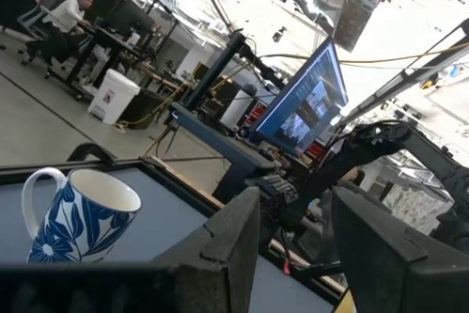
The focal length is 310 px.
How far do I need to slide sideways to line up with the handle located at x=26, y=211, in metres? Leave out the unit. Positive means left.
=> 0.259
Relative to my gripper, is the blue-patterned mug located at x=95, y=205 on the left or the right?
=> left
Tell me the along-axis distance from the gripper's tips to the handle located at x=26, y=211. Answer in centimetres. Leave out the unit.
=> 17.0
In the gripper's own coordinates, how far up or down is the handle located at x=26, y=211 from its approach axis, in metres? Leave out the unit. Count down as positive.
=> 0.112
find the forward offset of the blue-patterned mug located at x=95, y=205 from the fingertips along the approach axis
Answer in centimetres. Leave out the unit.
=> 15.2
